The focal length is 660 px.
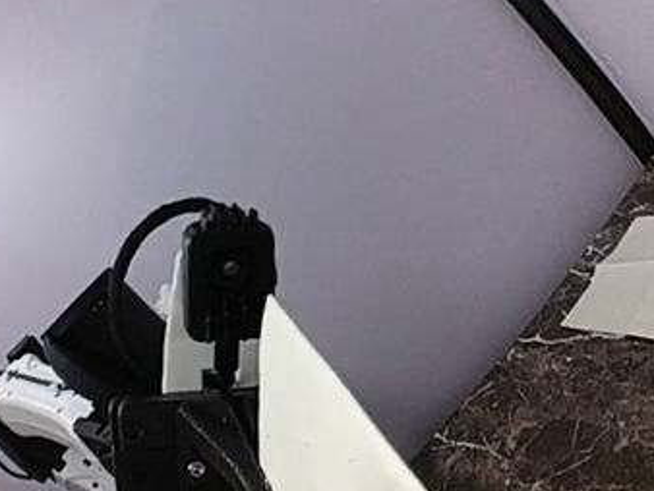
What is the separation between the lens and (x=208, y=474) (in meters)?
0.261

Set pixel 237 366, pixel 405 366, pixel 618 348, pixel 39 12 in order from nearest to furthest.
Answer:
1. pixel 237 366
2. pixel 618 348
3. pixel 39 12
4. pixel 405 366

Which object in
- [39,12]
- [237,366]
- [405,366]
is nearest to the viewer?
[237,366]

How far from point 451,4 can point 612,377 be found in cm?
53.7

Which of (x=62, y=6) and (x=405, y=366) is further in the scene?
(x=405, y=366)

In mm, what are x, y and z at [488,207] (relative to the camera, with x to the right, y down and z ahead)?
(217, -49, 872)

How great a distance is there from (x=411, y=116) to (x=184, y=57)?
0.979 feet

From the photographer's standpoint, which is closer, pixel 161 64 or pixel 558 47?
pixel 161 64

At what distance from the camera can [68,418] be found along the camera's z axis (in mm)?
442

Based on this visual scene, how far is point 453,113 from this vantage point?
0.860m

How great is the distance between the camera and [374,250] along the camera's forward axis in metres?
0.832

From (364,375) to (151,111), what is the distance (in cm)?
42.0

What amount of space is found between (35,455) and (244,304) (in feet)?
1.365

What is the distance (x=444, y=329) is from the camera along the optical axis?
0.854 m

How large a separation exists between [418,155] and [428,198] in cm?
5.6

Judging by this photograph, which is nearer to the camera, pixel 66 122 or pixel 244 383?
pixel 244 383

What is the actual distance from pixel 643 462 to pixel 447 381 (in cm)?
37.1

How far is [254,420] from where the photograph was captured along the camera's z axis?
0.860 feet

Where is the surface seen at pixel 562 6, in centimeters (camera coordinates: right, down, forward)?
(33.2, -33.3, 85.1)

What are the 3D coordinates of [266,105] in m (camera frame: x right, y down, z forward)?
(-0.075, -0.171, 0.797)

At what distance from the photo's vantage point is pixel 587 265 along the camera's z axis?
822 millimetres

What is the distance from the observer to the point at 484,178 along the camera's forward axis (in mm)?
871

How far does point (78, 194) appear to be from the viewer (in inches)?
29.25
